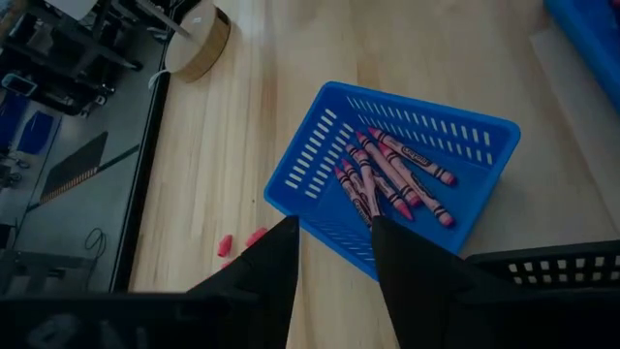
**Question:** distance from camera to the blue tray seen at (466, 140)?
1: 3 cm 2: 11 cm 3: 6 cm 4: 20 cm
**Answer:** 4

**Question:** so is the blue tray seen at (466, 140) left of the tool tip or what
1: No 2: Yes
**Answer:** 1

